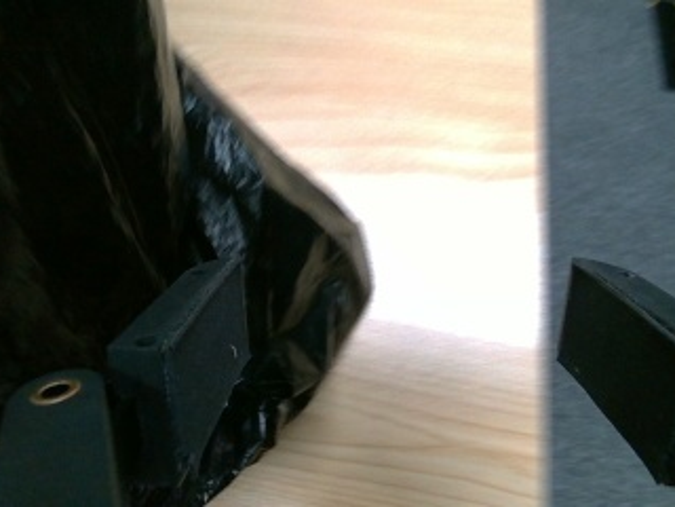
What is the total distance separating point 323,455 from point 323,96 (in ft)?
0.473

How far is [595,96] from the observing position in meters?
0.982

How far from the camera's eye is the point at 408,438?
144 millimetres

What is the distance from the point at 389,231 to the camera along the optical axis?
0.174 m

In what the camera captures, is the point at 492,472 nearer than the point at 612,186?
Yes

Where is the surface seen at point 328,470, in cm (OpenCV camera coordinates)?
(-0.3, 6.7, 14.2)

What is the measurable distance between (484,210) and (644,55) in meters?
1.151

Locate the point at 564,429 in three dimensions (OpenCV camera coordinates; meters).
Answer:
(0.380, 0.295, 0.742)

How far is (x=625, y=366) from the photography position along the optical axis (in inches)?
2.94

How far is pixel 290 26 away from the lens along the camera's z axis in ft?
0.723

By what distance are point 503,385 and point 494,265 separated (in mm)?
43

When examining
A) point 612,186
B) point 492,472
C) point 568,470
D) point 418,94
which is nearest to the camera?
point 492,472

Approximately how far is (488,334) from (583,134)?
3.170ft

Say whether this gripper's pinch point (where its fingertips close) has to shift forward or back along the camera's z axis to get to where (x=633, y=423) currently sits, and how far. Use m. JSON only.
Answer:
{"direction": "back", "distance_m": 0.039}

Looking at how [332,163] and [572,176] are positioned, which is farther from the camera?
[572,176]

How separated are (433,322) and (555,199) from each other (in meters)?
0.855

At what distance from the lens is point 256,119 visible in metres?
0.199

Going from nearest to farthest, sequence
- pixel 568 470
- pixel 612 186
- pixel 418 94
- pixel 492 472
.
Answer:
pixel 492 472 → pixel 418 94 → pixel 568 470 → pixel 612 186

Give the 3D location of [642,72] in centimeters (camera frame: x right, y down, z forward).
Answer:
(69.4, -41.1, 99.7)

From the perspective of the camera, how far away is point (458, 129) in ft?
0.627

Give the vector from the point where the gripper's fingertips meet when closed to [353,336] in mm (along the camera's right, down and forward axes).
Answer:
(-10, 22, 47)

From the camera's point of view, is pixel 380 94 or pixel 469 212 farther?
pixel 380 94

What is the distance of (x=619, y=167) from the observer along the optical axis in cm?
91.2

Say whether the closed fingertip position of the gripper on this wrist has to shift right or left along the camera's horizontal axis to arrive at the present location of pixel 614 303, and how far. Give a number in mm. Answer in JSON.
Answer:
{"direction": "right", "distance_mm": 33}

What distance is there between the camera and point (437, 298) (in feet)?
0.532

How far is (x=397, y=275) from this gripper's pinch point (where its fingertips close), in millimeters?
55

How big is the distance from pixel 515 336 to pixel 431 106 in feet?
0.340
